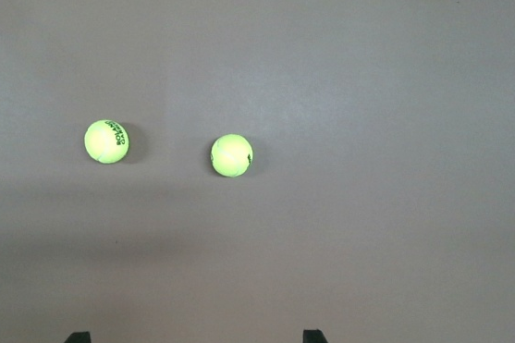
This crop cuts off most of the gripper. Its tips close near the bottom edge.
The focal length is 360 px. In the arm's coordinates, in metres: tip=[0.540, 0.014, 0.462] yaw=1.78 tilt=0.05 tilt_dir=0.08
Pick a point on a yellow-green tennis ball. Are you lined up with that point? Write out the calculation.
Yellow-green tennis ball: pixel (106, 138)
Where the gripper would land: (214, 195)
Error right in the image ≈ -0.161 m
Error up in the image ≈ 0.100 m
Image right, in the arm's axes = (cos(yaw), sin(yaw)) = (cos(1.78), sin(1.78)) = (-0.208, 0.978)
Image up, in the arm's axes = (-sin(yaw), cos(yaw)) = (-0.978, -0.208)
Move = error right × image right + error up × image up = -0.161 × (-0.208, 0.978) + 0.100 × (-0.978, -0.208) = (-0.064, -0.178) m
Target = tip + move = (0.540, 0.014) + (-0.064, -0.178) = (0.476, -0.164) m
Length of the move = √((-0.064)² + (-0.178)²) = 0.189 m
Lined up (within 0.02 m)? 0.189 ≥ 0.02, so no
